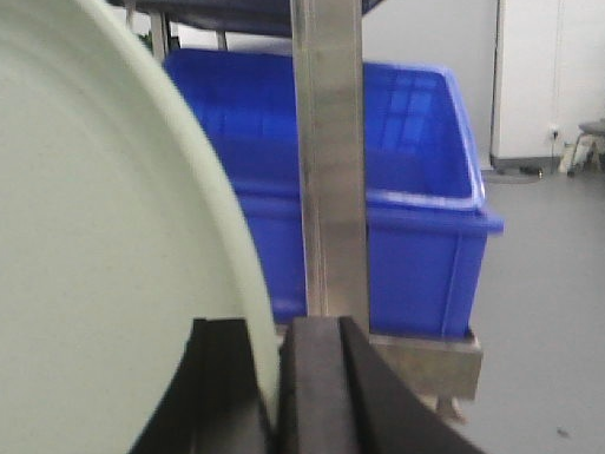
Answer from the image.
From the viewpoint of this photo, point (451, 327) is 26.9 in away.
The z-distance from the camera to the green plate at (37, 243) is 5.8 in.
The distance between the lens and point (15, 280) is 6.0 in.
